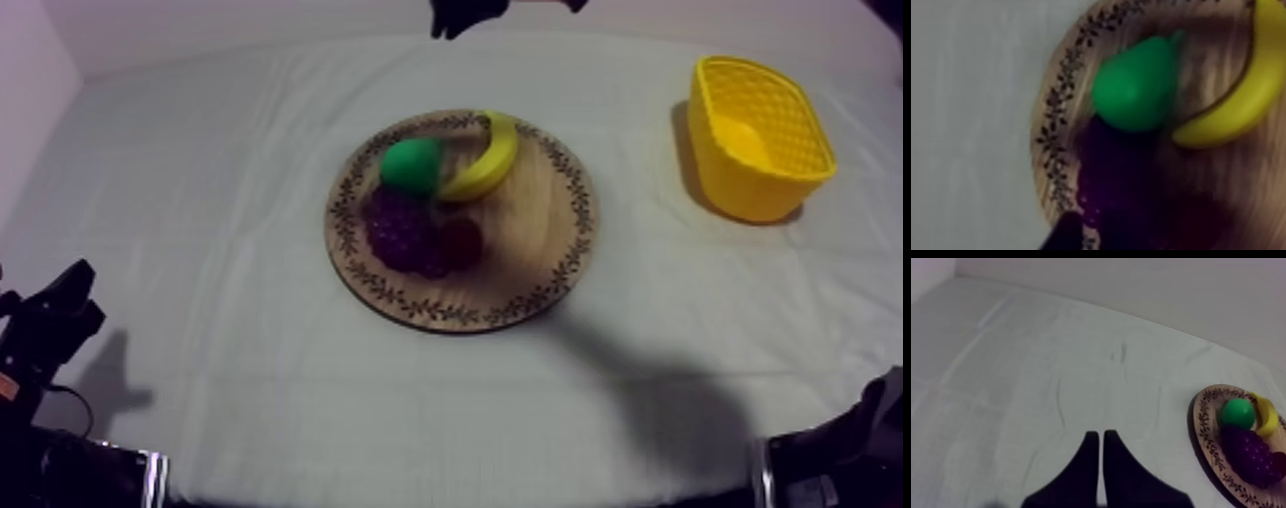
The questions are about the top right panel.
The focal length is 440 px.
Input: Please compute the straight-line distance between the grapes located at [1117, 182] and the banana located at [1249, 80].
Output: 12.8 cm
Input: Width across the pear located at [1136, 85], please.
Output: 6.5 cm
